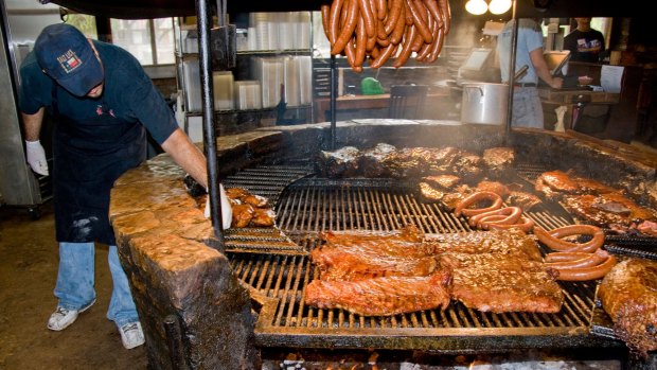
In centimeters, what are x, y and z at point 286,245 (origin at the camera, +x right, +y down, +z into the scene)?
(-32, 46, 352)

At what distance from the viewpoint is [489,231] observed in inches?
156

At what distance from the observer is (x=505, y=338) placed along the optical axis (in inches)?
101

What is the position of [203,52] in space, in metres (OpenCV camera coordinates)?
(-0.65, -0.69, 2.42)

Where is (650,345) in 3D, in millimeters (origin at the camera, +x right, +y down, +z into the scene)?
(1773, 882, 2559)

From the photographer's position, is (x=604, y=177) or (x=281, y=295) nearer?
(x=281, y=295)

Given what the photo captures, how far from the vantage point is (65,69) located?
3.48 m

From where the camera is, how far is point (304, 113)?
9703mm

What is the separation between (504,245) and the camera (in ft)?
11.9

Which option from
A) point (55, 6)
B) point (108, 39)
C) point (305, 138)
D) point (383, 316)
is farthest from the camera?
point (108, 39)

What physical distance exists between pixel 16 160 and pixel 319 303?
696cm

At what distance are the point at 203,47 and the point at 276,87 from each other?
6746 mm

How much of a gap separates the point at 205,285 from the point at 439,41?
3243 mm

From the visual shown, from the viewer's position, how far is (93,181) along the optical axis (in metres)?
4.34

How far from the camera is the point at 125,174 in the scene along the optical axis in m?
4.21

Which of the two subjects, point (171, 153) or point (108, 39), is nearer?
point (171, 153)

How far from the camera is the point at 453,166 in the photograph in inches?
226

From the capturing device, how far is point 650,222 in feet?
13.1

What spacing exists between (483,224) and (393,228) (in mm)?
805

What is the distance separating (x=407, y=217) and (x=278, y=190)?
1.37 m

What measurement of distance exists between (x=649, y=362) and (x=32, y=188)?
8422 millimetres

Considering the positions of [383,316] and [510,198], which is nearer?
[383,316]

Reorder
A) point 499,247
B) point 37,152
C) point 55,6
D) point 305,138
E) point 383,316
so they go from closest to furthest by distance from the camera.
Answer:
point 383,316, point 499,247, point 37,152, point 305,138, point 55,6
